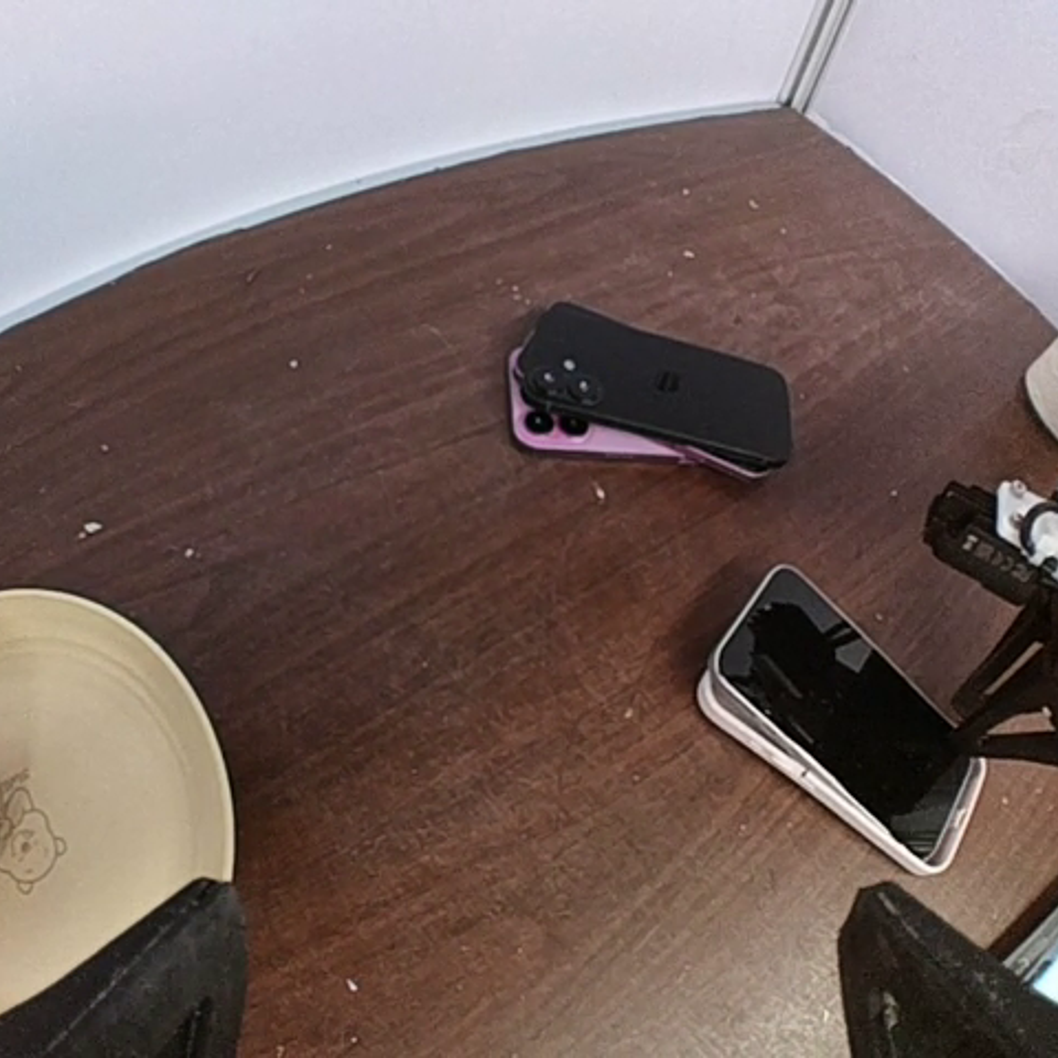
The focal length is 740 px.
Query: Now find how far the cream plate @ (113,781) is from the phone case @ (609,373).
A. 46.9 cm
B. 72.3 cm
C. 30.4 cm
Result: C
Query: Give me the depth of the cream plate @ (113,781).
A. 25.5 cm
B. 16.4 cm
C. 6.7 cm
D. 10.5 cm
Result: A
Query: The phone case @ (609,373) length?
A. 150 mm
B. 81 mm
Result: A
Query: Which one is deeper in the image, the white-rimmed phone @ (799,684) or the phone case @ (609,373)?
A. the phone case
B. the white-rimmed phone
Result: A
